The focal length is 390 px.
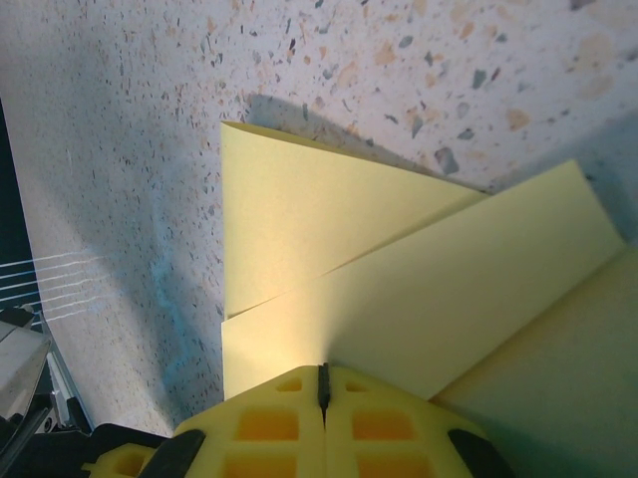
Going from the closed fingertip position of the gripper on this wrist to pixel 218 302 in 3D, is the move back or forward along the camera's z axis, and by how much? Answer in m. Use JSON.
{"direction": "forward", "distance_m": 0.041}

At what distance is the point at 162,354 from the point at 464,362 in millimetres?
164

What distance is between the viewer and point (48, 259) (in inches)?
17.21

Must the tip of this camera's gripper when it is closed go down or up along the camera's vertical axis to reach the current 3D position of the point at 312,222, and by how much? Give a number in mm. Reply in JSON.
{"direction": "up", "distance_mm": 39}

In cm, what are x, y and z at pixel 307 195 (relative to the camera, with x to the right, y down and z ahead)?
(-0.3, -1.1, 8.7)

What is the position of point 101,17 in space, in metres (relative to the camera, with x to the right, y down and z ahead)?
(-0.095, -0.098, 0.167)

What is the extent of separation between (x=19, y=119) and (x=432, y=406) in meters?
0.501

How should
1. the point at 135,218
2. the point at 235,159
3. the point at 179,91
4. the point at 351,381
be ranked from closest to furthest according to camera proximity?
the point at 351,381 → the point at 235,159 → the point at 179,91 → the point at 135,218

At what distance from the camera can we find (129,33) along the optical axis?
0.488ft

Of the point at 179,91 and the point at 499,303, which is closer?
the point at 499,303

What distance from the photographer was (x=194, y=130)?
0.124 metres

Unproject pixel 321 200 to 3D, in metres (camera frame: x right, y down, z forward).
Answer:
(0.000, -0.009, 0.084)

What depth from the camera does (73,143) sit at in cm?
25.0

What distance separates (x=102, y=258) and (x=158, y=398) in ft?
0.321

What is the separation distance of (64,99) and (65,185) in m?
0.073

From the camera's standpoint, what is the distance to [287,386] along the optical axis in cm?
7.9

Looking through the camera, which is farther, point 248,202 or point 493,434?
point 248,202

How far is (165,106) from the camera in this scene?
0.447ft

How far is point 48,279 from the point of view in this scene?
18.44 inches

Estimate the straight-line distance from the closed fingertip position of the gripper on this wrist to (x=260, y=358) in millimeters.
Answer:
32

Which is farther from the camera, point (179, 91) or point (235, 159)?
point (179, 91)

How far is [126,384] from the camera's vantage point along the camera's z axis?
265mm

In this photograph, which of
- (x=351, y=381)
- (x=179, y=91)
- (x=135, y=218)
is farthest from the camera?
(x=135, y=218)

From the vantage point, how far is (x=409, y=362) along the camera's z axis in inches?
3.02

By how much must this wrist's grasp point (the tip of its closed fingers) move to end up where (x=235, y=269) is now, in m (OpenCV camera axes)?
(-0.027, -0.027, 0.024)

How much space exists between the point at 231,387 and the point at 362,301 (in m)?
0.077
